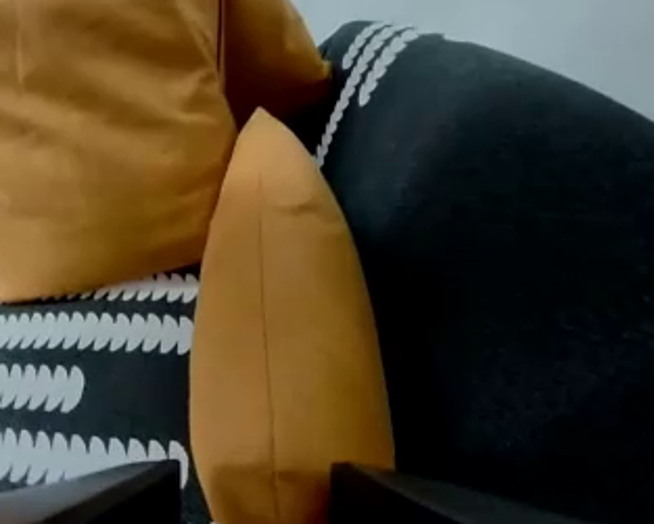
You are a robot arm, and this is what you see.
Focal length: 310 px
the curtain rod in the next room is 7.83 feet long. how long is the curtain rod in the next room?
it's 7.83 feet long.
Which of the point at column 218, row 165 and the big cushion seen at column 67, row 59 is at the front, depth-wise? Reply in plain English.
Should be the big cushion seen at column 67, row 59.
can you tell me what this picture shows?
a close-up of mustard-orange cushions next to black fabric ones with white patterns, with a pale wall behind and dark gripper jaws at the bottom edge.
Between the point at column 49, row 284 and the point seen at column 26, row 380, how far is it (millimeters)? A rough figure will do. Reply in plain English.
Straight line: 102 mm.
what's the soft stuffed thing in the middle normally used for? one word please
comfort
